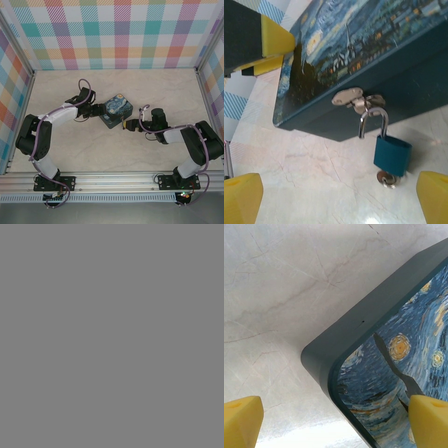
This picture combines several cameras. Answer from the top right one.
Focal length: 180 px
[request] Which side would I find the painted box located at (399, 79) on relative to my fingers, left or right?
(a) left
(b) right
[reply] (b) right
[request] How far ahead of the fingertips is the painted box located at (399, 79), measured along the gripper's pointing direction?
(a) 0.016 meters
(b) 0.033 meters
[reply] (b) 0.033 meters
